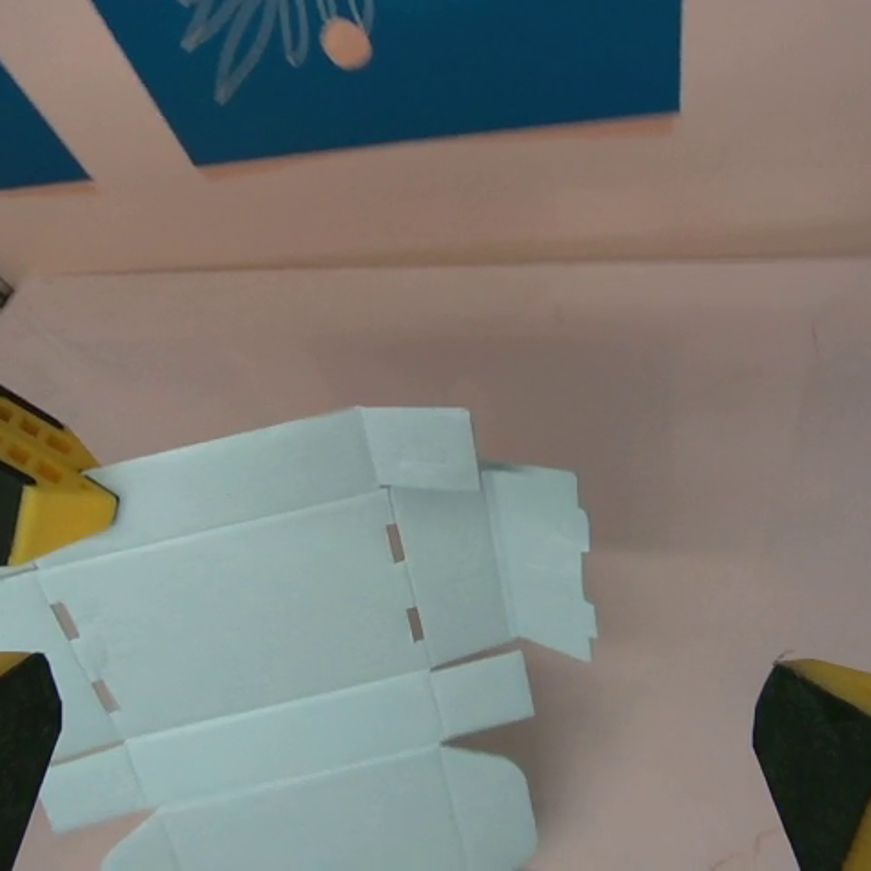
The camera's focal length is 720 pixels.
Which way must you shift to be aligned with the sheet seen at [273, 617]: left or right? Left
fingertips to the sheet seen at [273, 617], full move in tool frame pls 0.055 m to the left, 0.133 m down and 0.167 m forward
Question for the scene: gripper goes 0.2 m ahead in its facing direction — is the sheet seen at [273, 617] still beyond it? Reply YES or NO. NO
